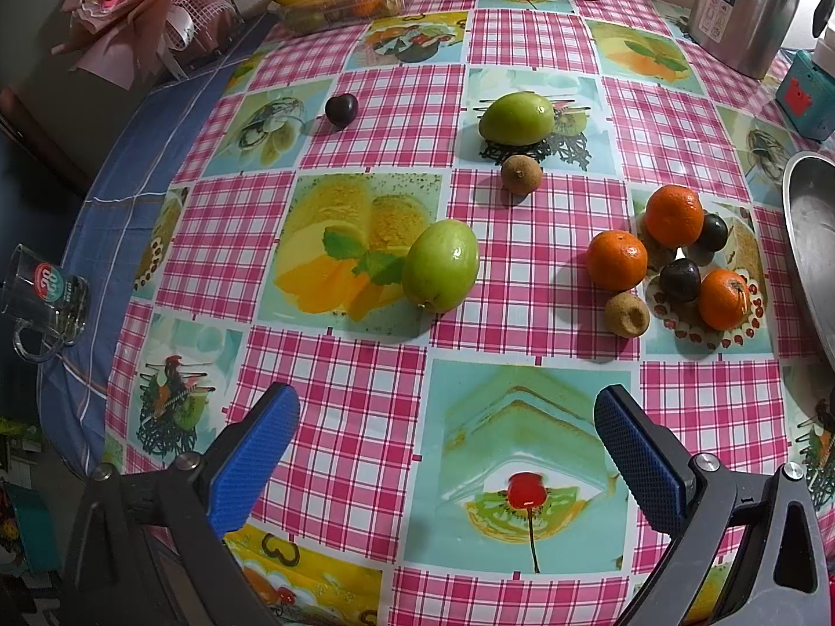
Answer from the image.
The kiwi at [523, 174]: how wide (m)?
approximately 0.025 m
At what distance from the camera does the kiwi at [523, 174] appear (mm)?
approximately 205 mm
